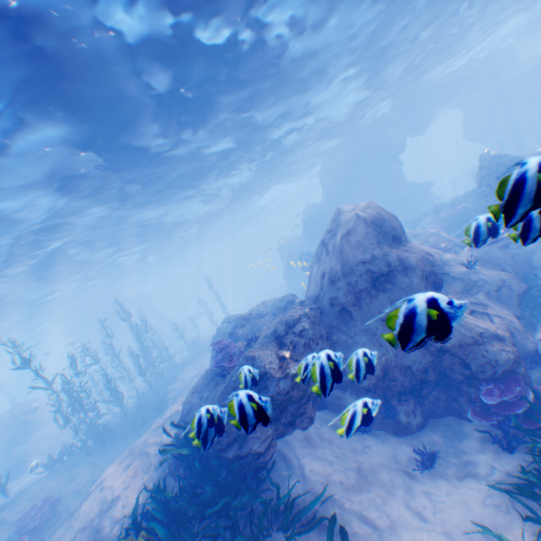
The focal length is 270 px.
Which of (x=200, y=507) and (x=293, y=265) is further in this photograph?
(x=293, y=265)

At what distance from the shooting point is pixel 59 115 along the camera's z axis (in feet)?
29.0

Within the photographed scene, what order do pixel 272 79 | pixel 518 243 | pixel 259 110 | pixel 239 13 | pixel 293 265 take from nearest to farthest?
pixel 239 13, pixel 518 243, pixel 272 79, pixel 259 110, pixel 293 265

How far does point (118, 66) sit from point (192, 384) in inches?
627

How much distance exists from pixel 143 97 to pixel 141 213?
37.3 ft

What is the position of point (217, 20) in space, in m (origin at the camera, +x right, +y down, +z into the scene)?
(-1.68, -7.92, 8.58)

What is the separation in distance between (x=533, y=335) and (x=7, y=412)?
34.7 metres

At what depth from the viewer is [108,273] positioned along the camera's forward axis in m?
31.7

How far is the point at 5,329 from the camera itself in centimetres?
3128

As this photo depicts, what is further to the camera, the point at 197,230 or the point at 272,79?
the point at 197,230

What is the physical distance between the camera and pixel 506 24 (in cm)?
2248

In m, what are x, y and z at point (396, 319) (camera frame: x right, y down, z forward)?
(1.05, 0.40, 2.24)

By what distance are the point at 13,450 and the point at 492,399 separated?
32.9m

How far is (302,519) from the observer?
524cm

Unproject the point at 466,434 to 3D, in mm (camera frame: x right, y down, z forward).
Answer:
(4527, 3804, 6258)

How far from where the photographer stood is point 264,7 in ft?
29.5

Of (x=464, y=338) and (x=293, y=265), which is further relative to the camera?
(x=293, y=265)

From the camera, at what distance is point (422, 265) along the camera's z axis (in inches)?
288

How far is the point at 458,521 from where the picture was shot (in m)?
4.77

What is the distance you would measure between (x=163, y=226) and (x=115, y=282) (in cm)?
1864

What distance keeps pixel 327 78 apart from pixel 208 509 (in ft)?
63.2

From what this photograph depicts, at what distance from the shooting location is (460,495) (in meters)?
5.14

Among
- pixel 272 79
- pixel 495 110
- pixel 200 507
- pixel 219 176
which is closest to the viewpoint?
pixel 200 507
